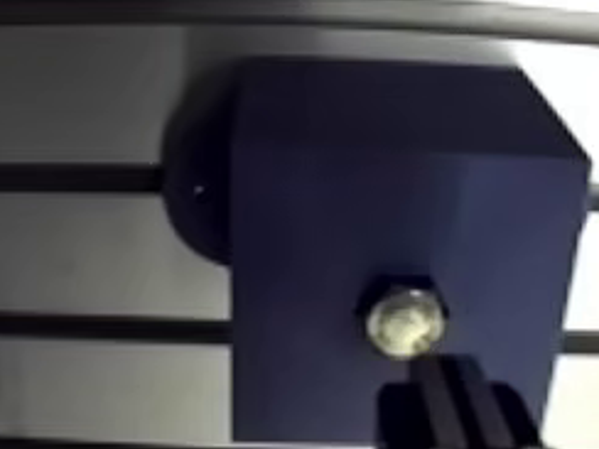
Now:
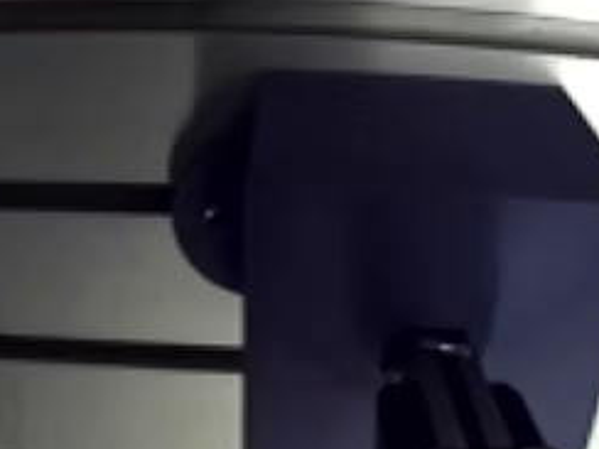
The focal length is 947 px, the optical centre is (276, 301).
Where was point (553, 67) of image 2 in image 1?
[512, 50]
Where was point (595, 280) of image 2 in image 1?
[549, 232]
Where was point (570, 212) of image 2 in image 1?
[523, 168]
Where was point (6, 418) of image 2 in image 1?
[5, 395]
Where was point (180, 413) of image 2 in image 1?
[172, 386]
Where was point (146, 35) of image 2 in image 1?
[137, 26]
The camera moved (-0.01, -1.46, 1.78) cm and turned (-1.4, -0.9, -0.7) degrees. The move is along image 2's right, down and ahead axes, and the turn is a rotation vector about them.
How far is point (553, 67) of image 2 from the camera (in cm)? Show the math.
In image 1: (512, 50)
Lens distortion: too large to triangulate
Depth by eye ≈ 22.2 cm
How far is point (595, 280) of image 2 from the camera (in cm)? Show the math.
In image 1: (549, 232)
Lens distortion: too large to triangulate
Depth by eye ≈ 17.4 cm
